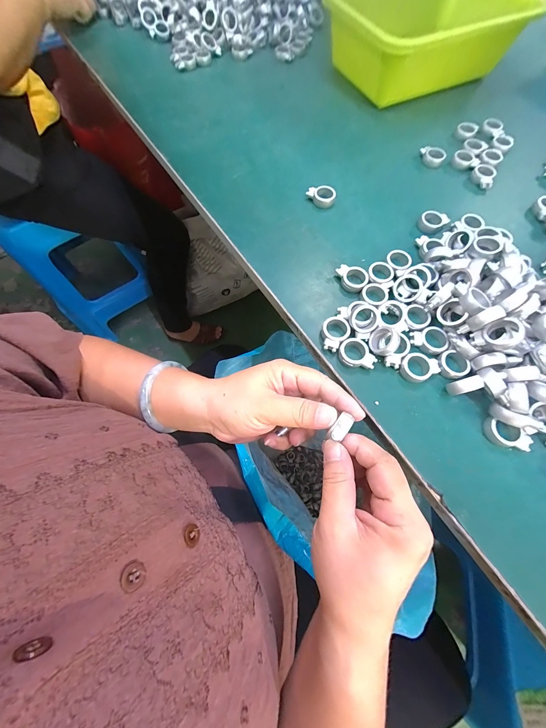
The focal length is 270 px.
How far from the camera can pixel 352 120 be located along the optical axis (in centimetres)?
38.0

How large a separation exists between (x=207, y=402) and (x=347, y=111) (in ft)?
1.495

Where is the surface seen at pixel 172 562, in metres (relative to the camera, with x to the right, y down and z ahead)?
(-0.060, 0.119, 0.161)

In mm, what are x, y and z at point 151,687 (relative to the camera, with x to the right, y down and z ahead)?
(-56, 149, 124)

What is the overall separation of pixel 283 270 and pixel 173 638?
0.291m

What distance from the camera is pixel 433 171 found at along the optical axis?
1.142 feet

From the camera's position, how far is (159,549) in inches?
6.28

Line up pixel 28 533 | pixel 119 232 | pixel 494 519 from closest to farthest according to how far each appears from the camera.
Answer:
pixel 28 533, pixel 494 519, pixel 119 232

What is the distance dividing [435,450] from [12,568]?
10.61 inches

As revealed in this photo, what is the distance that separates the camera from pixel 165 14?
45.3 cm

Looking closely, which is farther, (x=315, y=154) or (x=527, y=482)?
(x=315, y=154)

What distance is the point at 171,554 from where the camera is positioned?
0.162m

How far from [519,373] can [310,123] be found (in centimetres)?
39.6

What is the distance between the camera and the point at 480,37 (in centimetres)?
34.7

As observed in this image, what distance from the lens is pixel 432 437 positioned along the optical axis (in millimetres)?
223

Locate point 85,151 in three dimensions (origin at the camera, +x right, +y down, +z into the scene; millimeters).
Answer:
(-428, -484, 612)

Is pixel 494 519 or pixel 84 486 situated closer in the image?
pixel 84 486

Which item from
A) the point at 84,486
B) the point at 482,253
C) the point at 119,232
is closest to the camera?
the point at 84,486

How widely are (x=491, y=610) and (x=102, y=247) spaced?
1536 millimetres

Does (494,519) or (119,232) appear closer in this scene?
(494,519)

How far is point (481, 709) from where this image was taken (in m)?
0.370

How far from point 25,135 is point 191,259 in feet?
1.309

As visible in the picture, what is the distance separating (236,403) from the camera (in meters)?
0.201
